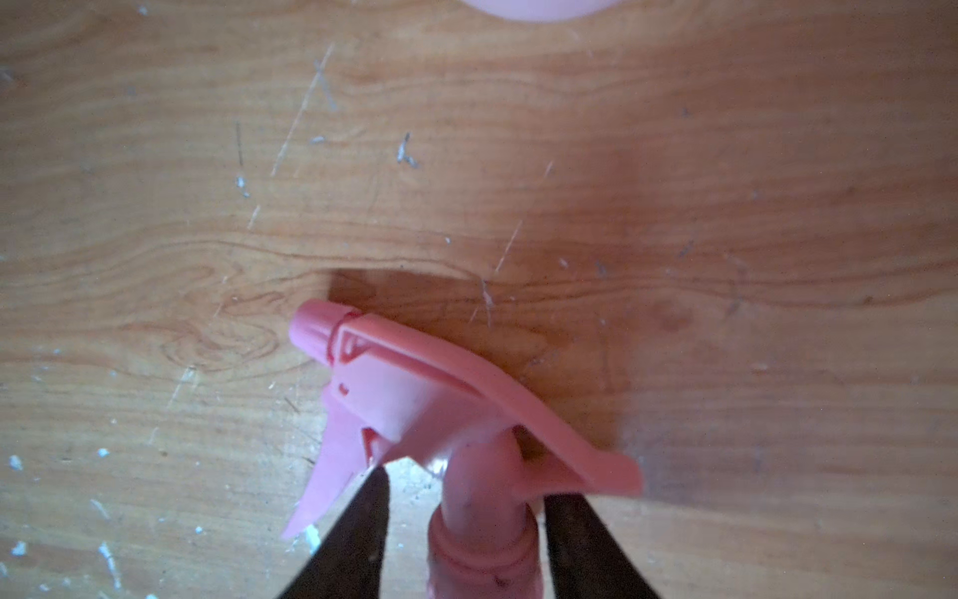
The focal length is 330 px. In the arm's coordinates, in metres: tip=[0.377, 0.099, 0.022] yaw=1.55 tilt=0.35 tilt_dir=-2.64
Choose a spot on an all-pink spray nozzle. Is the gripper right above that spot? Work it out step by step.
All-pink spray nozzle: pixel (414, 393)
Spot straight below the gripper: (470, 483)
Error right in the picture ≈ -0.012 m
Error up in the picture ≈ 0.030 m
Picture right, in the arm's axes = (cos(yaw), sin(yaw)) = (cos(1.55), sin(1.55)) = (0.021, 1.000)
Picture up, in the arm's axes = (-sin(yaw), cos(yaw)) = (-1.000, 0.021)
Move = error right × picture right + error up × picture up = -0.012 × (0.021, 1.000) + 0.030 × (-1.000, 0.021) = (-0.030, -0.011) m
Target = tip + move = (0.377, 0.099) + (-0.030, -0.011) = (0.347, 0.088) m
Length of the move = √((-0.030)² + (-0.011)²) = 0.032 m
Lined up (within 0.02 m)? 0.032 ≥ 0.02, so no
